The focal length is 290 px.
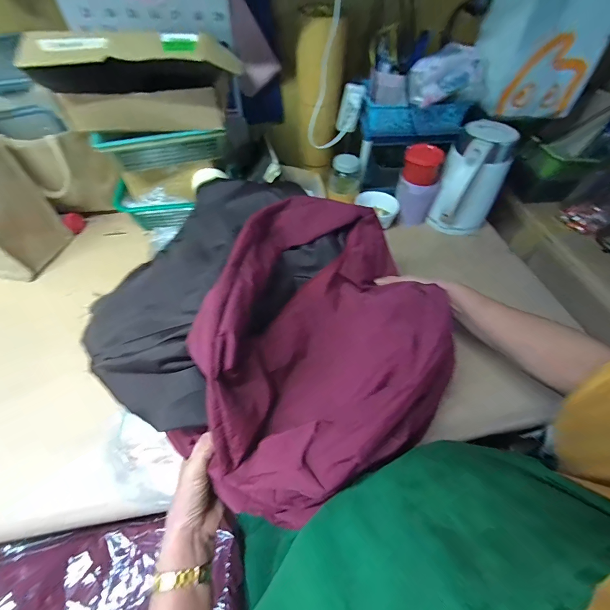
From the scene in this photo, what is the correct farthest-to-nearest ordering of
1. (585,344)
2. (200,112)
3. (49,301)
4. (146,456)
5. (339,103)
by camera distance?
(339,103), (49,301), (200,112), (146,456), (585,344)

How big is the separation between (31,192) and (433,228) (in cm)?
91.1

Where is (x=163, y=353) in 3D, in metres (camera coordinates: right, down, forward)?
(-0.146, 0.050, 0.301)

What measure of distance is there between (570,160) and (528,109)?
171mm

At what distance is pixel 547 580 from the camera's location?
161mm

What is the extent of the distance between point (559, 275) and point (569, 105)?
0.410 metres

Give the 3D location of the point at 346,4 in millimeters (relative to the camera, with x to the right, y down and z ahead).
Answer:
(84, -614, 597)

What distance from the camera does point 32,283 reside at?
62.4cm

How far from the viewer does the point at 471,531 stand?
197 mm

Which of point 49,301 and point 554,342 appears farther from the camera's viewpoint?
point 49,301

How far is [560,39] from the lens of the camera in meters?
0.543

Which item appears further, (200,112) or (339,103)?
(339,103)

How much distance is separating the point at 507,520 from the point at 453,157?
26.51 inches

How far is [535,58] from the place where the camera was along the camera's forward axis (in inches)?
24.14

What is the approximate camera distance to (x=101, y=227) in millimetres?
716

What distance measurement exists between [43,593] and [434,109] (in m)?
1.122

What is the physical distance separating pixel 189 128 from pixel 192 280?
1.263 ft

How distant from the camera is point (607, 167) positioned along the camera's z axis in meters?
0.695

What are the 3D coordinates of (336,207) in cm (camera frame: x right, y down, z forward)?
(4.6, -14.2, 42.4)

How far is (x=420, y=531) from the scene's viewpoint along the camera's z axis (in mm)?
208

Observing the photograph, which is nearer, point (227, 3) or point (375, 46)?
point (227, 3)

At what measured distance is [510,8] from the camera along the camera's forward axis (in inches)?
24.73

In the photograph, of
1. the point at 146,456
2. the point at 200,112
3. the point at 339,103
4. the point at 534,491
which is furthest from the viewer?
the point at 339,103
